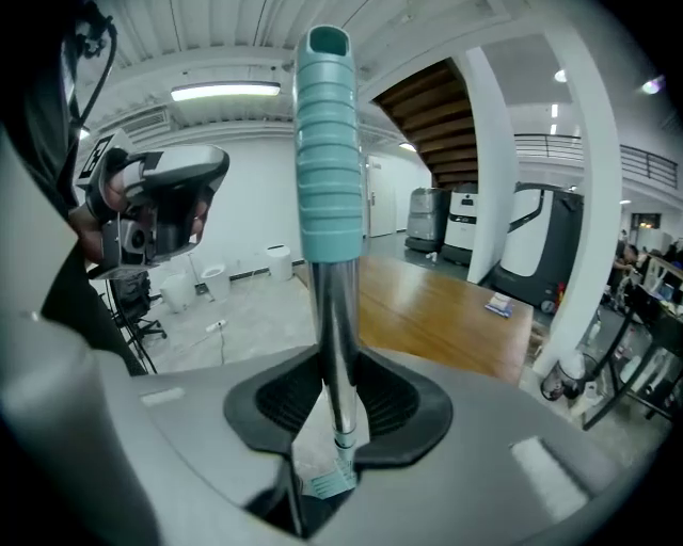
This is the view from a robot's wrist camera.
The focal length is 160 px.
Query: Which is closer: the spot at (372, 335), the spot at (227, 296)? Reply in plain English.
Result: In the depth comparison of the spot at (372, 335) and the spot at (227, 296), the closer one is the spot at (372, 335).
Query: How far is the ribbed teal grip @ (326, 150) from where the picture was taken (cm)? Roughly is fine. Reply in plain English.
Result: The ribbed teal grip @ (326, 150) has a depth from the camera of 6 centimeters.
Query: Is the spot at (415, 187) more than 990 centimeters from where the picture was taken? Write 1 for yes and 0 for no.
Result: 0
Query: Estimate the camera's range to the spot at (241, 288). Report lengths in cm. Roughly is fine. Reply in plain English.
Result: The range from the camera to the spot at (241, 288) is 234 centimeters.
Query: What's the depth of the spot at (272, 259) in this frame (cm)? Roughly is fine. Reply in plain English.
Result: The spot at (272, 259) is at a depth of 238 centimeters.
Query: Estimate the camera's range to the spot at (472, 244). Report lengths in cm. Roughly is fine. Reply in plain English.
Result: The spot at (472, 244) sits 171 centimeters from the camera.
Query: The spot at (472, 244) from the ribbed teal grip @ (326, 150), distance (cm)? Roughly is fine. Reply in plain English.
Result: From the spot at (472, 244) to the ribbed teal grip @ (326, 150) it is 235 centimeters.
